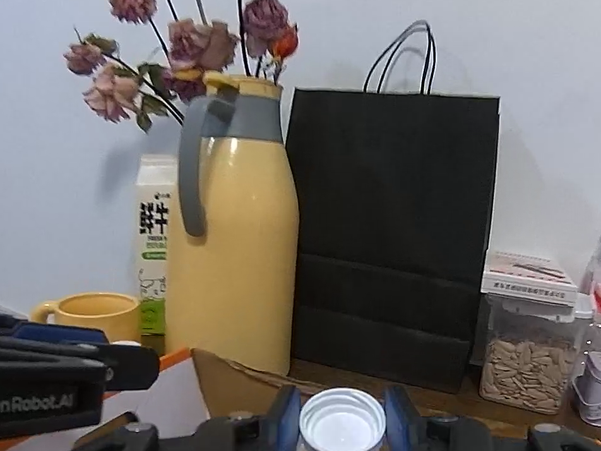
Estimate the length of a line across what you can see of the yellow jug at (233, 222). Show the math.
Real span ≈ 12.9 cm
Opposite edges: (170, 218), (298, 227)
Span in pixels = √((298 − 170)² + (227 − 218)²) = 128 px
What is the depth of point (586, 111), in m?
0.51
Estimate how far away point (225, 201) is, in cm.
41.9
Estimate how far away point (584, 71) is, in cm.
50.1
